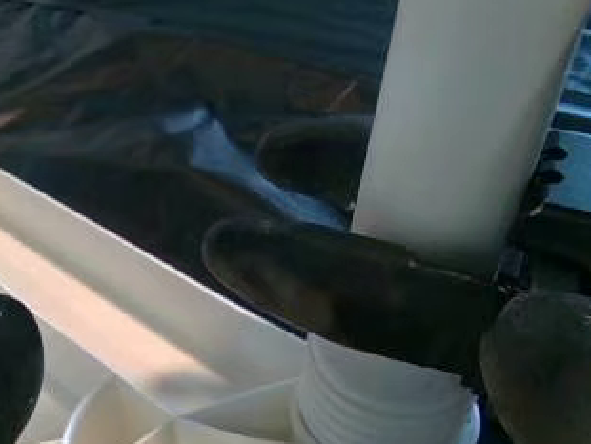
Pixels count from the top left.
Q1. The surface at (540, 77) closer than the surface at (92, 145)? Answer yes or no.
A1. yes

Q2. Let me know the depth of the surface at (90, 98). Round it. Use a full sentence.
A2. The estimated depth of the surface at (90, 98) from the camera is 50 centimeters.

Q3. Where along the depth axis is the surface at (565, 54), counting from the camera? Round it. Tell me briefly.
A3. The surface at (565, 54) sits 16 centimeters from the camera.

Q4. Measure the straight-line distance from the surface at (429, 311) to the surface at (92, 145). Round it. Use a full sentence.
A4. The estimated distance from the surface at (92, 145) to the surface at (429, 311) is 30 centimeters.

Q5. Which has the lower depth value, the surface at (103, 132) or the surface at (429, 311)? Use a full sentence.
A5. The nearer to the camera, of the surface at (103, 132) and the surface at (429, 311), is the surface at (429, 311).

